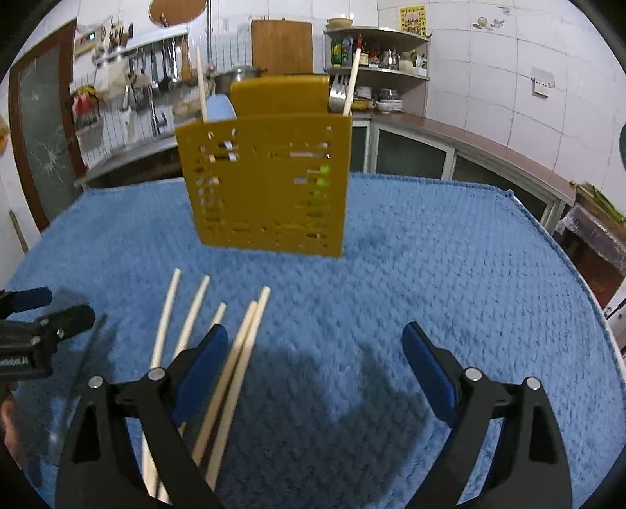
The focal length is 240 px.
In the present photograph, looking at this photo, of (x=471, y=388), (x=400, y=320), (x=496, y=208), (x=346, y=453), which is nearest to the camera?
(x=471, y=388)

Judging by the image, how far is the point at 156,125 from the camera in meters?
0.990

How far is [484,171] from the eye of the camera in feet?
2.468

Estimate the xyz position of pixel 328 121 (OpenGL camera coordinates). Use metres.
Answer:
(0.011, 0.098, -0.154)

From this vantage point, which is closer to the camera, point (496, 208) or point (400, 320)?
point (400, 320)

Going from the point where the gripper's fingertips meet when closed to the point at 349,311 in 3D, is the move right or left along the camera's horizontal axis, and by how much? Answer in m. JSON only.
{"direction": "right", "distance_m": 0.026}

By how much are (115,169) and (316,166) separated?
1.081 meters

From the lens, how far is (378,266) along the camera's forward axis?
0.221m

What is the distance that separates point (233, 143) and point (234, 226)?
0.267ft

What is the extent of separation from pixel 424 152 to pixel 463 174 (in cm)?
22.3

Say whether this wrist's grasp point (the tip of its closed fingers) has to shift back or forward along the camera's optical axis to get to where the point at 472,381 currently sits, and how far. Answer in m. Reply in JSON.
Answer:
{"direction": "back", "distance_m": 0.068}

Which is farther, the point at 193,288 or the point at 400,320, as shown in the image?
the point at 193,288

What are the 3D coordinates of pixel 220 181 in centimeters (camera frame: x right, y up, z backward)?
(-8.2, 6.7, -19.5)

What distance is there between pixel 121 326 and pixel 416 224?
13.31 inches

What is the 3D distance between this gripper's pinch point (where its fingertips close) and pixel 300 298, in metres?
0.063

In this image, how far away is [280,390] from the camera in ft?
0.436

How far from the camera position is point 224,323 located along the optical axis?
17.0 cm

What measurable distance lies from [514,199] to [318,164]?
1.428ft

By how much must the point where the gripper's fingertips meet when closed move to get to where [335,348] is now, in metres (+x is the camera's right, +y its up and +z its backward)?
(0.014, -0.026, -0.028)

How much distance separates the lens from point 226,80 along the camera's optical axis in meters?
0.877

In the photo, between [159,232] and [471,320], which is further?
[159,232]

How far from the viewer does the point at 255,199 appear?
20.2cm

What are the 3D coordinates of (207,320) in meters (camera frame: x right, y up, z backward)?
(-0.083, -0.049, -0.171)

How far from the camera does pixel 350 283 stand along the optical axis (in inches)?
8.03

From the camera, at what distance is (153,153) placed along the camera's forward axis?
814mm

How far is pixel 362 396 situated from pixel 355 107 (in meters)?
1.504

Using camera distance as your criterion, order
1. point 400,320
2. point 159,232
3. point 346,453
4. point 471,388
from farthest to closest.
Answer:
1. point 159,232
2. point 400,320
3. point 346,453
4. point 471,388
